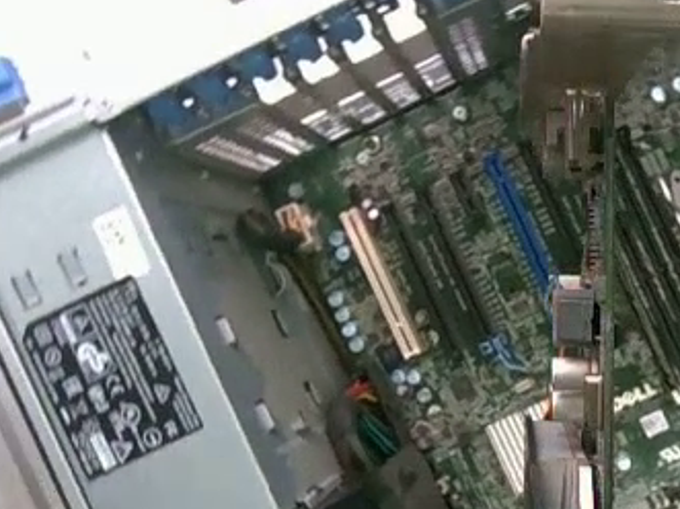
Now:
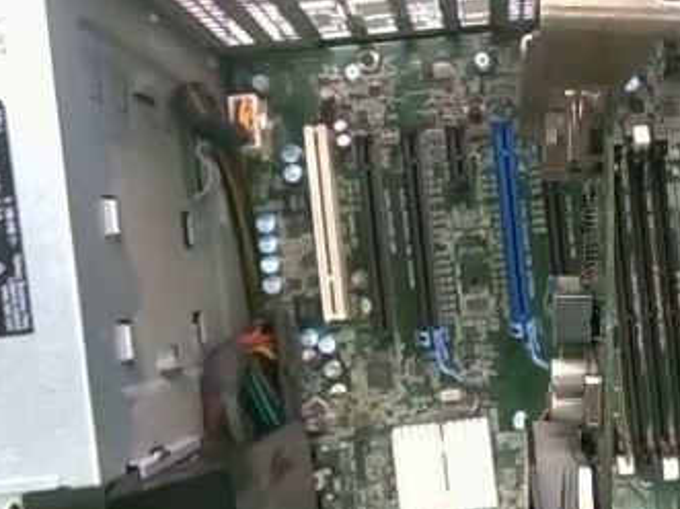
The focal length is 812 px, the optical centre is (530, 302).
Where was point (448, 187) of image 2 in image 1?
[467, 222]
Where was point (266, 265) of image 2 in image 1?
[346, 331]
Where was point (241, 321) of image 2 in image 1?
[342, 379]
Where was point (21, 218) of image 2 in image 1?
[170, 351]
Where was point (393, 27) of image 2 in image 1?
[381, 112]
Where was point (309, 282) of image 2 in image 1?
[383, 333]
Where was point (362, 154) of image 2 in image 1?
[391, 219]
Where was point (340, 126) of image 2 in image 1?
[367, 203]
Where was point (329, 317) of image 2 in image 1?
[408, 355]
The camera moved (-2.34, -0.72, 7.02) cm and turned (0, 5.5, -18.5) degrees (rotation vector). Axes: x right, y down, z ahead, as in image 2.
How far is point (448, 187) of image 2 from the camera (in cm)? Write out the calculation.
Match in image 1: (467, 222)
Lens distortion: small
Corrected for the turn = (467, 222) rotated by (0, -5.5, 18.5) degrees = (418, 193)
Disparity in x = 418 − 448 = -30 px
Pixels from centre = 418 − 530 = -112 px
Depth = (focal length × move right − pixels from centre × move ahead) / disparity = (812 × (-2.34) − (-112) × 7.02) / (-30) = (-1900.08 − (-786.24)) / (-30) = -1113.84 / (-30) = 37.1 cm
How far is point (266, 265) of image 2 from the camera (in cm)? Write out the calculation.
Match in image 1: (346, 331)
Lens distortion: small
Corrected for the turn = (346, 331) rotated by (0, -5.5, 18.5) degrees = (264, 258)
Disparity in y = 258 − 265 = -7 px, too small to triangulate
Estimated depth ≈ 36.0 cm
